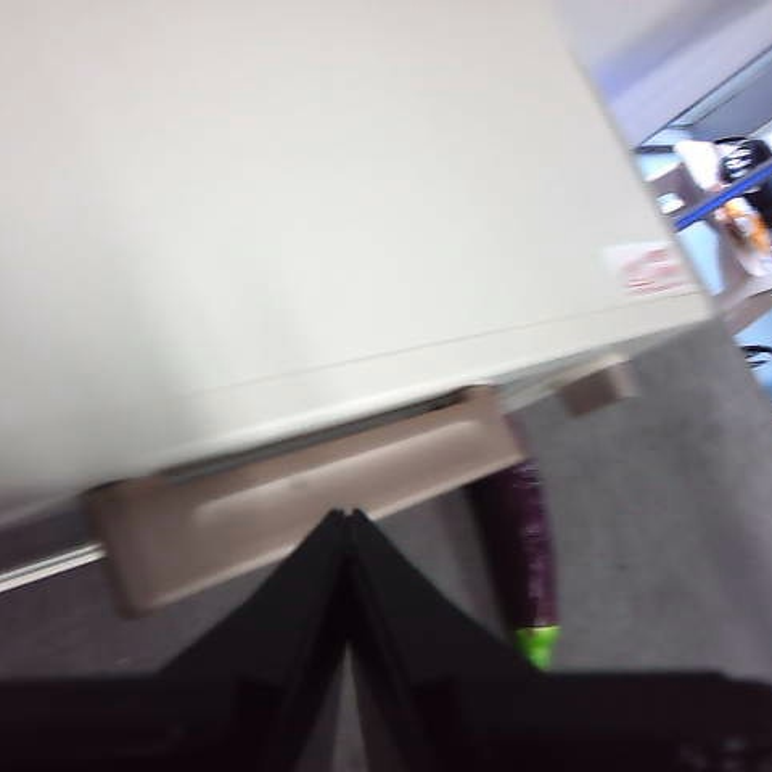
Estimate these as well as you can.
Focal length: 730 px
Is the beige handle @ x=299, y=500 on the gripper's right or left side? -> left
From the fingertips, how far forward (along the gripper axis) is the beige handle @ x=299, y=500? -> 5.1 cm
